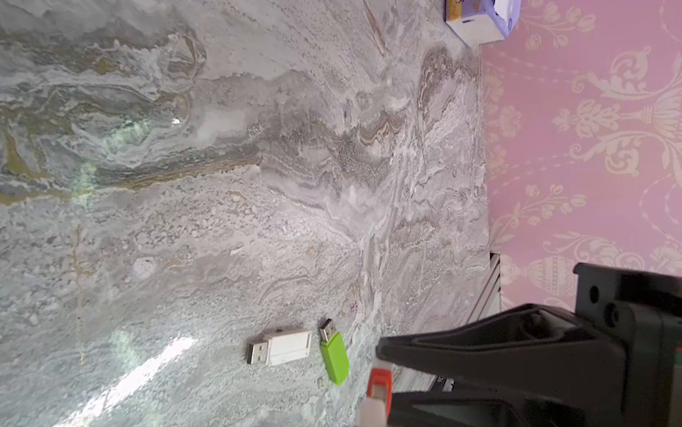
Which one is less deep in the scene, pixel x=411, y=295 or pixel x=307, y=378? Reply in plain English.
Looks like pixel x=307, y=378.
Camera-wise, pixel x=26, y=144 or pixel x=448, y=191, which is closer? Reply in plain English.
That would be pixel x=26, y=144.
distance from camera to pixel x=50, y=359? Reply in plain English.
It's about 6.5 inches away.
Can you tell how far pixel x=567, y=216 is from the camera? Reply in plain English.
About 26.5 inches from the camera.
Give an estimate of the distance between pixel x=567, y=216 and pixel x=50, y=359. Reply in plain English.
Somewhere around 28.7 inches.
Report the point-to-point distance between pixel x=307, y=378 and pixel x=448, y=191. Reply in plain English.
I'd say 12.3 inches.
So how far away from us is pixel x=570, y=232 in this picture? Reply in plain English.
Somewhere near 26.7 inches.
